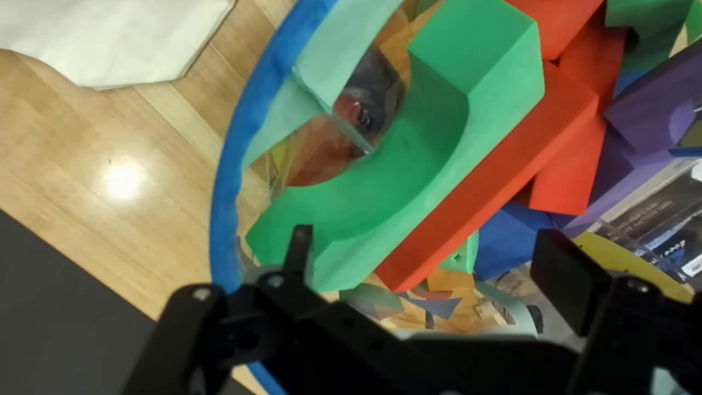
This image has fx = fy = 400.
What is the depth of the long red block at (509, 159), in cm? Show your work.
Real size ≈ 14.3 cm
Endpoints: (404, 290), (575, 80)
Apparent size = sqrt((575 - 404)^2 + (290 - 80)^2) = 271 px
Depth = focal length * real size / apparent size = 400 * 14.3 / 271 = 21.1 cm
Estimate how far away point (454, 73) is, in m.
0.159
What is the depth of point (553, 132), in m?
0.203
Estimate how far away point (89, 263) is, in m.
0.415
